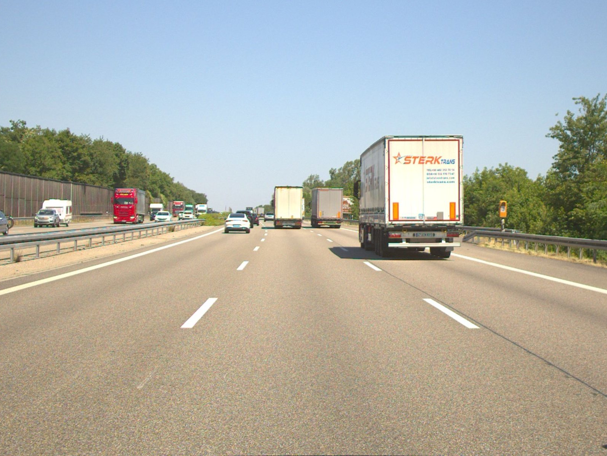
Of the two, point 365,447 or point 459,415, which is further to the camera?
point 459,415

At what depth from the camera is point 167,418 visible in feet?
31.5

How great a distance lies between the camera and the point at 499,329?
17.0m

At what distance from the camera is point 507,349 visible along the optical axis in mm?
14392

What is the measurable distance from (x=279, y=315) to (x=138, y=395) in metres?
8.09

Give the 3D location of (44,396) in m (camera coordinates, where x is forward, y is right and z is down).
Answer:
(10.71, -2.13, 1.37)

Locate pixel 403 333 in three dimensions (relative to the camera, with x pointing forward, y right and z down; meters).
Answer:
(16.43, 1.26, 1.32)

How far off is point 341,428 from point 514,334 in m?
7.48

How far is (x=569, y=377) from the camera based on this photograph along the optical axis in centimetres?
1207

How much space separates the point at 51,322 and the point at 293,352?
4817 millimetres

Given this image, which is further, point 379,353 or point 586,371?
point 379,353

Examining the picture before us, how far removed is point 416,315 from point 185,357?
20.5 feet

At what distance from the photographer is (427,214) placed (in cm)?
4112

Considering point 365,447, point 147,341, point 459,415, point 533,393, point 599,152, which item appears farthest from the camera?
point 599,152

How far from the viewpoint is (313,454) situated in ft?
26.7

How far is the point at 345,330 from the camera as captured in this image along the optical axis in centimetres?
1669

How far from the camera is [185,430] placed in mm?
9131

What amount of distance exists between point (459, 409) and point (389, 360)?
132 inches

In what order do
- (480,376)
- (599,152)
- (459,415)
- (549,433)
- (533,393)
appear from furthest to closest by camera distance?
(599,152) → (480,376) → (533,393) → (459,415) → (549,433)

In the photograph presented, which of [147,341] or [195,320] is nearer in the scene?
[147,341]

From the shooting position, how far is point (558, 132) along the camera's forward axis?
62.9m

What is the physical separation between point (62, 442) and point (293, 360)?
494 centimetres

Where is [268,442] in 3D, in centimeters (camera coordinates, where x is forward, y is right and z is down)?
(862, -23, 141)
